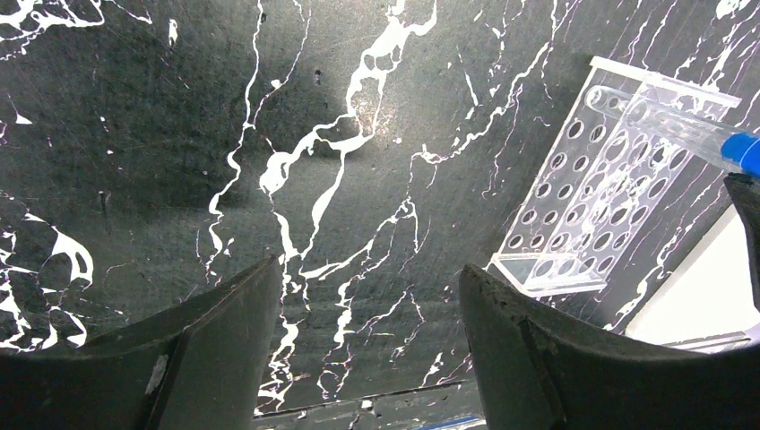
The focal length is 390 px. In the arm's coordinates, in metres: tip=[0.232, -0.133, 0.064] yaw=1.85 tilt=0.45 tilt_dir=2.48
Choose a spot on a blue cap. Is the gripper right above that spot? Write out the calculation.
Blue cap: at (739, 150)
Spot straight below the gripper: (330, 201)
Offset right in the image ≈ 0.137 m
Offset up in the image ≈ 0.040 m
Image right, in the arm's axes = (cos(yaw), sin(yaw)) = (cos(1.85), sin(1.85)) = (-0.276, 0.961)
Image up, in the arm's axes = (-sin(yaw), cos(yaw)) = (-0.961, -0.276)
Move = offset right × image right + offset up × image up = 0.137 × (-0.276, 0.961) + 0.040 × (-0.961, -0.276) = (-0.076, 0.121) m
New position = tip + move = (0.232, -0.133) + (-0.076, 0.121) = (0.156, -0.012) m
Distance to move = √((-0.076)² + 0.121²) = 0.143 m
Lined up (within 0.02 m)? 0.143 ≥ 0.02, so no
